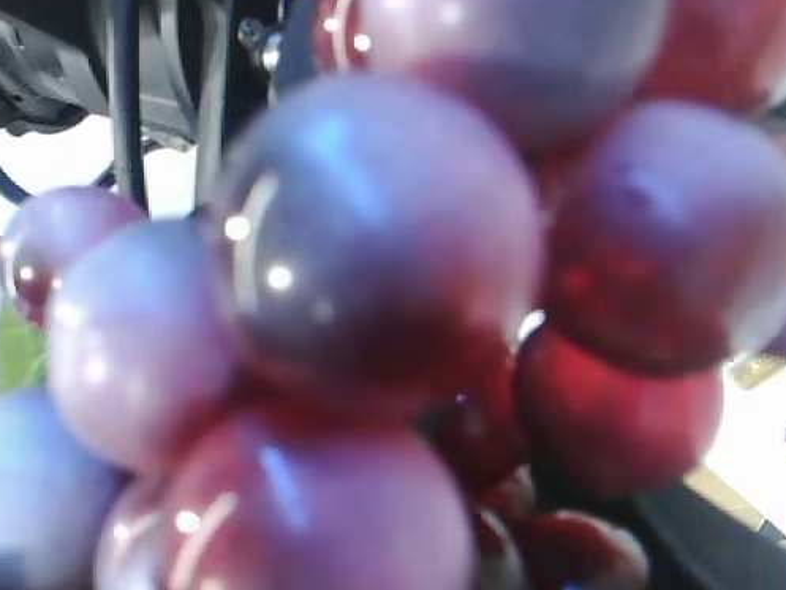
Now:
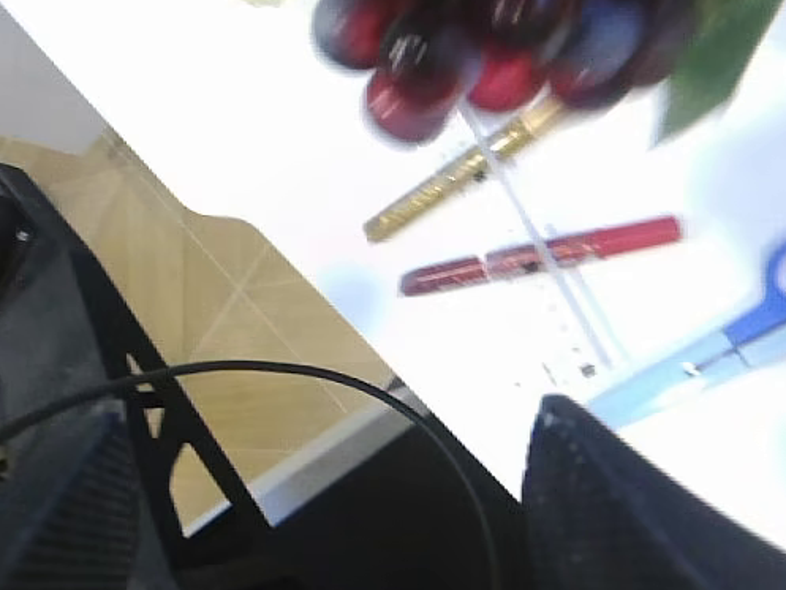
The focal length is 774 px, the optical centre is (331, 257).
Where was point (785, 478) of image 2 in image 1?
out of view
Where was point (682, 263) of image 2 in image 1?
out of view
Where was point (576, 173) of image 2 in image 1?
out of view
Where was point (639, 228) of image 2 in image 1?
out of view
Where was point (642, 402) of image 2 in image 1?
out of view
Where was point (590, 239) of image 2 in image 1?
out of view
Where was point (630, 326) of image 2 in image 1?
out of view
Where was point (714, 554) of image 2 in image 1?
on the gripper
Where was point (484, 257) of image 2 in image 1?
out of view
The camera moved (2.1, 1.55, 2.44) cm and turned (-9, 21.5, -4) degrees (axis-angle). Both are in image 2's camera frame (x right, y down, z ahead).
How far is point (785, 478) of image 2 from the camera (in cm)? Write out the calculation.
Match in image 1: out of view, so can't triangulate
Estimated depth: about 29.3 cm
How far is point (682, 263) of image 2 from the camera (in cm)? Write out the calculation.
Match in image 1: out of view, so can't triangulate
Estimated depth: about 32.1 cm
